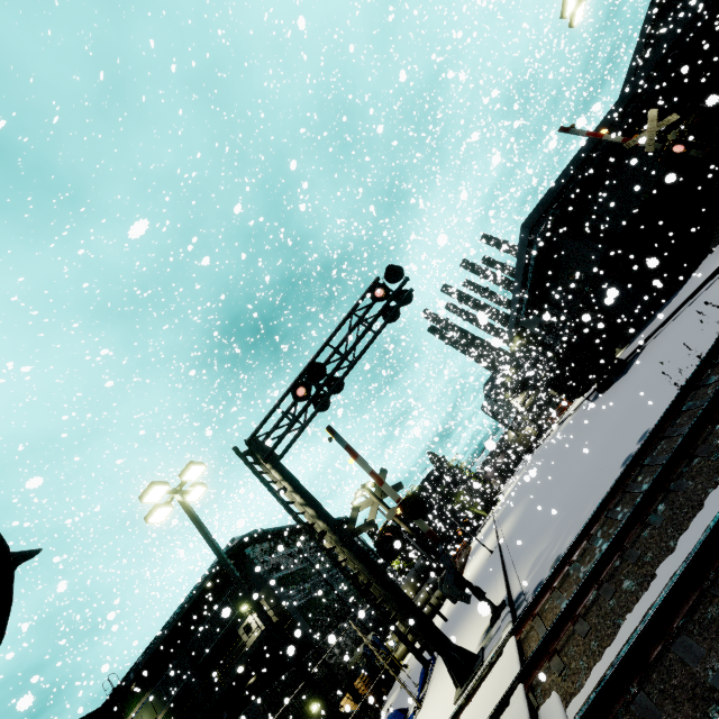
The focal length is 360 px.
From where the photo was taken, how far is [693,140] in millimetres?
12375

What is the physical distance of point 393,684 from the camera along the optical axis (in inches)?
935

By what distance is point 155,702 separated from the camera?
2697 centimetres

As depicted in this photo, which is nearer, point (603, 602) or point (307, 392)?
point (603, 602)

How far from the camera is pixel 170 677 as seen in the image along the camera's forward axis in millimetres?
27219

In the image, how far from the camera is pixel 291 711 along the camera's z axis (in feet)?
63.3

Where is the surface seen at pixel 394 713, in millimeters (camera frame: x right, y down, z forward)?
(1230, 12324, 12500)

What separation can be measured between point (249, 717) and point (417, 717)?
458 inches

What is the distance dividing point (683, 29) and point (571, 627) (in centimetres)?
4313

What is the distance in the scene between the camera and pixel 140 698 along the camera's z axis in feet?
89.6

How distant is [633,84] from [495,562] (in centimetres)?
3547

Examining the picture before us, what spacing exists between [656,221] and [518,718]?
3035 cm

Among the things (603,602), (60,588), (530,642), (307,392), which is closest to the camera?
(603,602)

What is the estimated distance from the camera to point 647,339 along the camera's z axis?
864 inches

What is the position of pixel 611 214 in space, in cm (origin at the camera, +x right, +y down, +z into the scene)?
(1807, -1042, 2575)

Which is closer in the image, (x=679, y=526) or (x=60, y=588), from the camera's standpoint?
(x=679, y=526)

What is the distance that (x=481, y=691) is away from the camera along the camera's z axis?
7.07m

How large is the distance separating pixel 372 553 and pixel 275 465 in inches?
1668

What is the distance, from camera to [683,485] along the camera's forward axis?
5.52 metres

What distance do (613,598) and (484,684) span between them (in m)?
3.74

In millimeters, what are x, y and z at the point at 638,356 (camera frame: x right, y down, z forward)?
(16987, -171, 21875)

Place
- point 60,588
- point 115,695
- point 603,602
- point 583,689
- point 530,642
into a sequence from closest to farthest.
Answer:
1. point 583,689
2. point 603,602
3. point 530,642
4. point 60,588
5. point 115,695

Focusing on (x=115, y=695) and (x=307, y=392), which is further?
(x=115, y=695)
